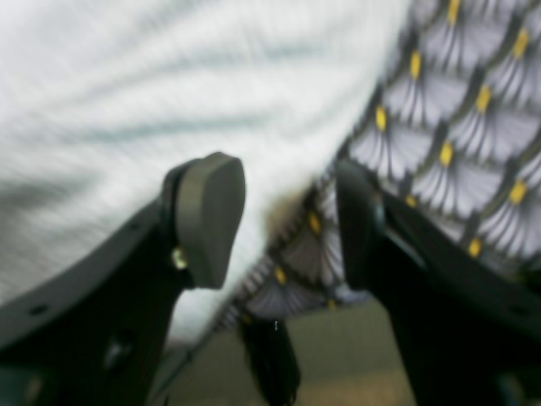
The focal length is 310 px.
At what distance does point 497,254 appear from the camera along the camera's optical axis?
0.386 ft

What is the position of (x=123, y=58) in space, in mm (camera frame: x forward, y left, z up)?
(146, 69, 67)

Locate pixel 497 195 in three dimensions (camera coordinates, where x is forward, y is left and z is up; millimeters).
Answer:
(118, -90, 3)

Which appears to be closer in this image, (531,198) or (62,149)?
(531,198)

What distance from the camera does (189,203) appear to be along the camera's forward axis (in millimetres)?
80

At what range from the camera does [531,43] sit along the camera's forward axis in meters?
0.118

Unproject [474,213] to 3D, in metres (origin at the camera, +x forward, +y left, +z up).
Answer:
(0.120, -0.081, -0.004)

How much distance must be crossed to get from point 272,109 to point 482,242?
0.101 m

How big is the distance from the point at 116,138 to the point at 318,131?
0.312ft

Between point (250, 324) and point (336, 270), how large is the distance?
1.93 inches

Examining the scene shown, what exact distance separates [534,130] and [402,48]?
0.202 feet

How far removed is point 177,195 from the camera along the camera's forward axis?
81 millimetres

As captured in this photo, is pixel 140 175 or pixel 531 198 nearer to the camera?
pixel 531 198

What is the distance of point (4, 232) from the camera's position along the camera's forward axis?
15.5 cm

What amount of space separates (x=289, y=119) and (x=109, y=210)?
3.71 inches

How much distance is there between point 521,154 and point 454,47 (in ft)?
0.167

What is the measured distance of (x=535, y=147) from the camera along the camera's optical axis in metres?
0.117

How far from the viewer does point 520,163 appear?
4.61 inches

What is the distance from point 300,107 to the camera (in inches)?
5.16

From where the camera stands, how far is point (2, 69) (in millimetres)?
161

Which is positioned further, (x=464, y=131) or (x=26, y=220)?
(x=26, y=220)
